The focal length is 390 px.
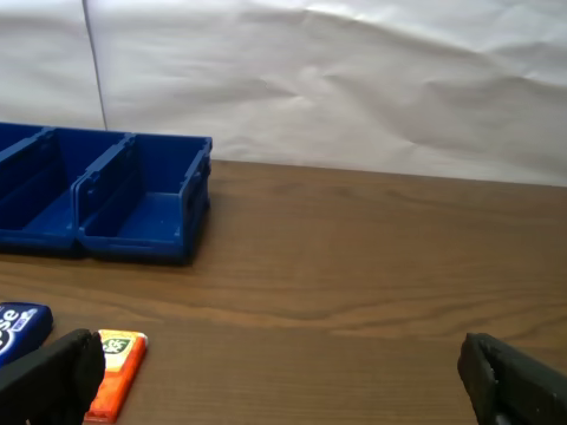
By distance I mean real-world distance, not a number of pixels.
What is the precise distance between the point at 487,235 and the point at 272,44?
0.37m

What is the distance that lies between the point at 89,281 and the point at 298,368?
208 mm

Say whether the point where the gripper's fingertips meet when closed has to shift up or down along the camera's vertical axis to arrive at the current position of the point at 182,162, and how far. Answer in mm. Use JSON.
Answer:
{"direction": "up", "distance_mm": 94}

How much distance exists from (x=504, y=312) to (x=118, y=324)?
0.34 m

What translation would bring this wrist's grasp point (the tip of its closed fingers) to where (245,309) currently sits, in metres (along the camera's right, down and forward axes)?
(-0.034, 0.054, 0.239)

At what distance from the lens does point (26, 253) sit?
1.243ft

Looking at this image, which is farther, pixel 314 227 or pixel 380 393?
pixel 314 227

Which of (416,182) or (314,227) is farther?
(416,182)

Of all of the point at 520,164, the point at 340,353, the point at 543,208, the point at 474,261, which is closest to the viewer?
the point at 340,353

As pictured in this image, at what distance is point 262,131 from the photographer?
0.58 metres

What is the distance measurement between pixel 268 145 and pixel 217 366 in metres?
0.37

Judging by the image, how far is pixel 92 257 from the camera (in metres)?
0.38

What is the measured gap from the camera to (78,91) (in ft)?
1.82

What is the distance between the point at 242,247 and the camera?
0.42 meters

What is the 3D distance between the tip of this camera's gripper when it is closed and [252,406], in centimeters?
19.0

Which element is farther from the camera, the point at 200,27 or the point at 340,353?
the point at 200,27

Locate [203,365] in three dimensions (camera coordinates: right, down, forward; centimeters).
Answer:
(-5.9, 11.4, 28.6)

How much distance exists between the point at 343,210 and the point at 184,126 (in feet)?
0.87

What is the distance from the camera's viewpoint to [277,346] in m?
0.31

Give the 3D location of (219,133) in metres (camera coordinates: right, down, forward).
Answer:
(-0.096, -0.117, 0.580)

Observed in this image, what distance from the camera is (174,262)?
38.6cm

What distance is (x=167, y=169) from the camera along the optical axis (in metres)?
0.49

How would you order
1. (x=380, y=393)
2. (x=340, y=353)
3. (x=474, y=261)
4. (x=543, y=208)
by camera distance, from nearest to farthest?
(x=380, y=393)
(x=340, y=353)
(x=474, y=261)
(x=543, y=208)

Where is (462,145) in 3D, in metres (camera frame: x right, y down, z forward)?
(0.269, -0.100, 0.579)

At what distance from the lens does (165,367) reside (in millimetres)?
281

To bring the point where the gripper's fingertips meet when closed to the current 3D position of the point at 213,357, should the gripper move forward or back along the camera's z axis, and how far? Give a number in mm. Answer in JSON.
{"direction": "forward", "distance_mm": 194}

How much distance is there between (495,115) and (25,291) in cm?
61.0
